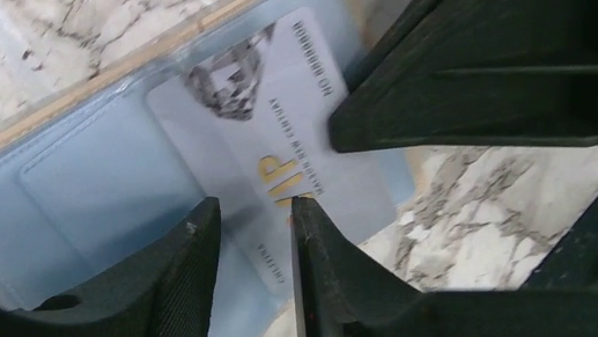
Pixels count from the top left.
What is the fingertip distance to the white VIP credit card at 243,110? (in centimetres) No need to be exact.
Approximately 3 cm.
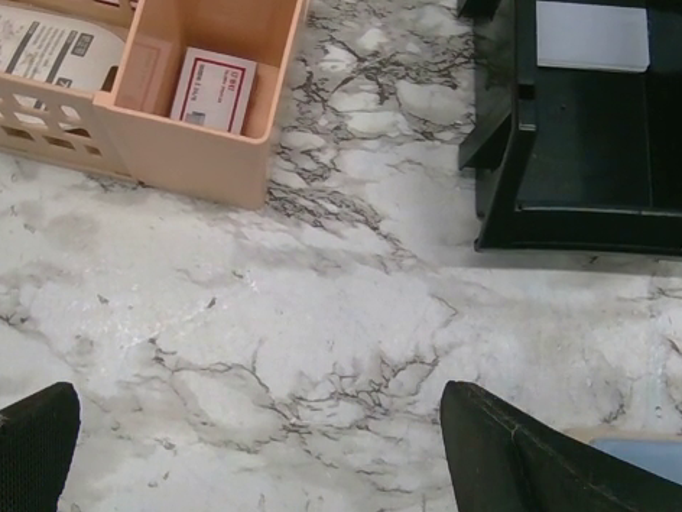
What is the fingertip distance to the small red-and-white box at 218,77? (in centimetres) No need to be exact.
Approximately 22 cm.
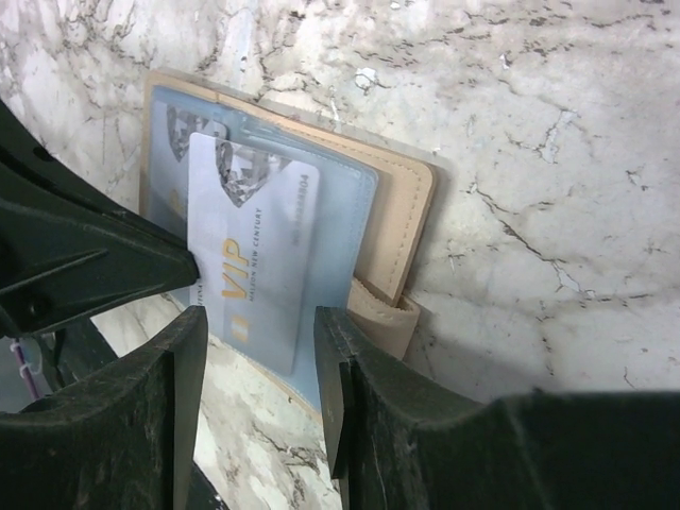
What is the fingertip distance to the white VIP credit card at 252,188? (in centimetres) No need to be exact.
Approximately 4 cm.
